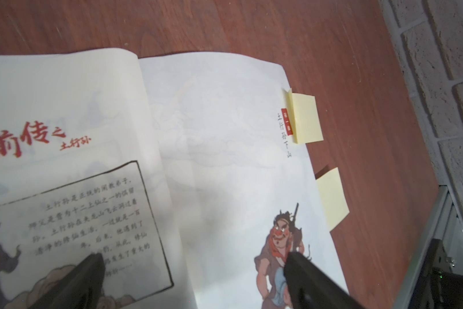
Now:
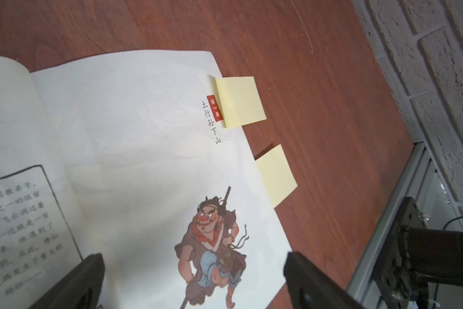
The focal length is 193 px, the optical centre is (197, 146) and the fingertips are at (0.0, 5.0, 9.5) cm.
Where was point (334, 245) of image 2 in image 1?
[375, 279]
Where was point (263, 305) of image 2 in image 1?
out of view
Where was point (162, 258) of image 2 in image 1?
[242, 268]
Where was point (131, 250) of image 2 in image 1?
[214, 256]
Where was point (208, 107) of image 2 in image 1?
[282, 120]
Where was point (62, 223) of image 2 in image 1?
[151, 222]
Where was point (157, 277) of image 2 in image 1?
[236, 288]
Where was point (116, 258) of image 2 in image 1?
[200, 261]
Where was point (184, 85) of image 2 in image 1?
[263, 94]
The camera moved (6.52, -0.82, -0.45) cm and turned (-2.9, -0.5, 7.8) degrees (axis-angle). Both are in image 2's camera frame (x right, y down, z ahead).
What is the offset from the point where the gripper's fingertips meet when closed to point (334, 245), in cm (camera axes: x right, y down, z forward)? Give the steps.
Match in image 1: (375, 279)
Lens distortion: small
Corrected for the turn = (375, 279) rotated by (2.9, 0.5, -7.8) degrees = (388, 242)
Shift in x = 388 − 334 = 54 px
Pixels from centre = 388 − 197 = 191 px
Depth = (focal length × move right − pixels from centre × move ahead) ÷ shift = (193 × 6.52 − 191 × (-0.45)) ÷ 54 = (1258.36 − (-85.95)) ÷ 54 = 1344.31 ÷ 54 = 24.9 cm
Right of the camera ≈ 17.7 cm
Down from the camera ≈ 12.0 cm
Offset = (right, down, depth) − fingertips = (17.7, 12.0, 24.9) − (0.0, 5.0, 9.5) = (17.7, 7.0, 15.4) cm
If I closed now, would that point be between the fingertips? no
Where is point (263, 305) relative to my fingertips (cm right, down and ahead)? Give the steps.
Match in image 1: out of view, so can't triangulate
Depth ≈ 17.7 cm
Right of the camera ≈ 6.1 cm
Down from the camera ≈ 13.7 cm
Offset = (right, down, depth) − fingertips = (6.1, 13.7, 17.7) − (0.0, 5.0, 9.5) = (6.1, 8.7, 8.2) cm
If I closed now, would that point be between the fingertips? no
